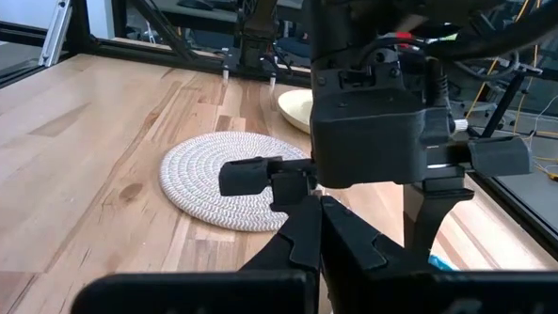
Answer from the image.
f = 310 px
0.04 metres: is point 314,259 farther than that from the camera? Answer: yes
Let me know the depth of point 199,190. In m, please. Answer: 0.337 metres
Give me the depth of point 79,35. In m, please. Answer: 0.651 metres
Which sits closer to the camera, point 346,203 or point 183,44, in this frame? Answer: point 346,203
